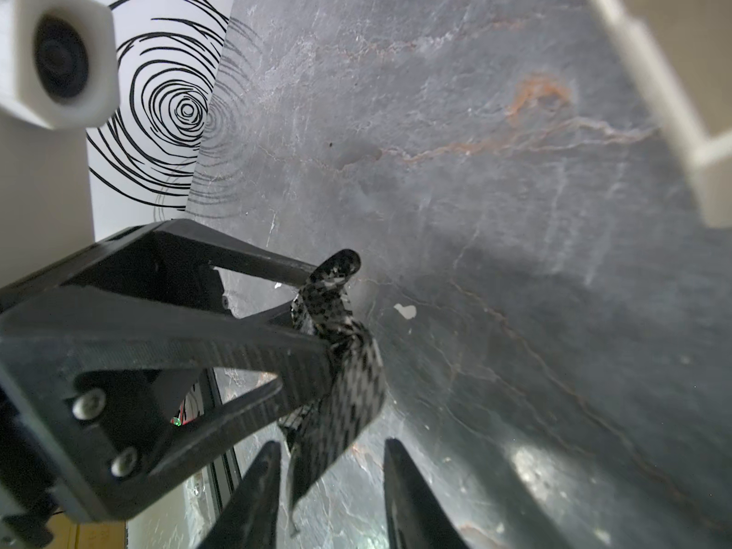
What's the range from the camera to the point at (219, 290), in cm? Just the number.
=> 13.6
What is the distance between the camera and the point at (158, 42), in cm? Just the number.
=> 42.5
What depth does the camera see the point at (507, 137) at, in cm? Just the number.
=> 11.1
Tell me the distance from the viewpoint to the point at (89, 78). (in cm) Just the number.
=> 8.6
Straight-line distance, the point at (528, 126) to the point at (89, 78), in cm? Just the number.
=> 14.0
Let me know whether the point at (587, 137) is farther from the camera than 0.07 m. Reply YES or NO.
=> YES
